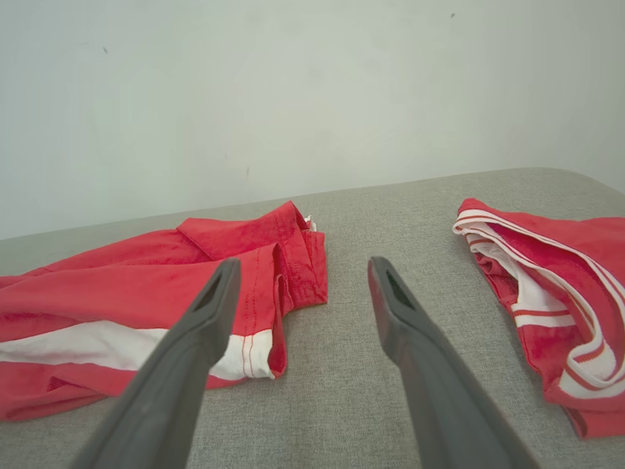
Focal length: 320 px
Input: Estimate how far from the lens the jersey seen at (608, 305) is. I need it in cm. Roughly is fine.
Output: 18 centimeters.
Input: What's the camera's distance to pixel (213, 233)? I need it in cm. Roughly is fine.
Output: 28 centimeters.
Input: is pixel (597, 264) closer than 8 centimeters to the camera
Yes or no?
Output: No.
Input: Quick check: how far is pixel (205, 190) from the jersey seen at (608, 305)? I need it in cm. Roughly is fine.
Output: 65 centimeters.
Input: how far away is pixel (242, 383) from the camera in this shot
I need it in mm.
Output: 201 millimeters.
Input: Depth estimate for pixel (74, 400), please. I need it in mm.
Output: 201 millimeters.
